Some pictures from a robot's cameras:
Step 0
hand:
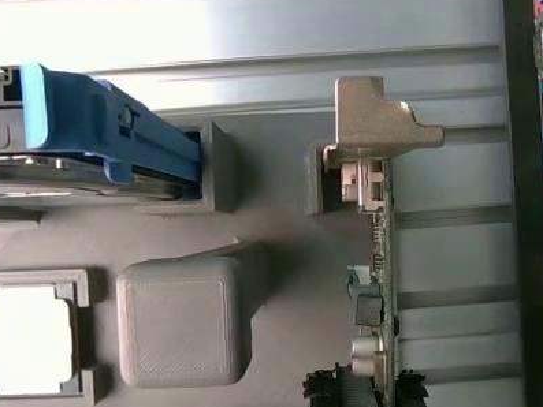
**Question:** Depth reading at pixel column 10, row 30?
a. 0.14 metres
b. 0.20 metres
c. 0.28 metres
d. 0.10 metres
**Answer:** c. 0.28 metres

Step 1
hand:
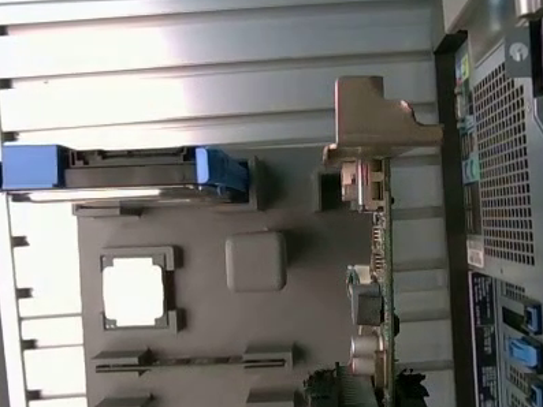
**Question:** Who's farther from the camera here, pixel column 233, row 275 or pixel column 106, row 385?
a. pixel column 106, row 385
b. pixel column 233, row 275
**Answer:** a. pixel column 106, row 385

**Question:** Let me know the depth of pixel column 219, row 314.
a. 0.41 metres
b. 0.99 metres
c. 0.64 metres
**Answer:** a. 0.41 metres

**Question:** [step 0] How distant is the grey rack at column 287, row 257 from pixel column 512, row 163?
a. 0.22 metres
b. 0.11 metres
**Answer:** b. 0.11 metres

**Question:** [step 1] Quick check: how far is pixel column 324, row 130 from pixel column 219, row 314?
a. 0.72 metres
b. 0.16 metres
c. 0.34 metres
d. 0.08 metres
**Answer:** b. 0.16 metres

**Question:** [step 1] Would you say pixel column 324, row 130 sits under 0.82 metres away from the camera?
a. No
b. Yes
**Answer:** b. Yes

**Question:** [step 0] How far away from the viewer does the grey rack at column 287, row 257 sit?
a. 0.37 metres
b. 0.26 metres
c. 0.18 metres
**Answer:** b. 0.26 metres

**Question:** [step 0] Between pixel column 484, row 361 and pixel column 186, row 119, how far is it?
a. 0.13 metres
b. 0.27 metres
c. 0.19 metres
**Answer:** c. 0.19 metres

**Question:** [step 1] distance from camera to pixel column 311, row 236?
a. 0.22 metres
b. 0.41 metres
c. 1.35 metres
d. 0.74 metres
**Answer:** b. 0.41 metres

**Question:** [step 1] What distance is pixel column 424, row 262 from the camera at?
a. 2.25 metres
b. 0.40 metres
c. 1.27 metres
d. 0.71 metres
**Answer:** b. 0.40 metres

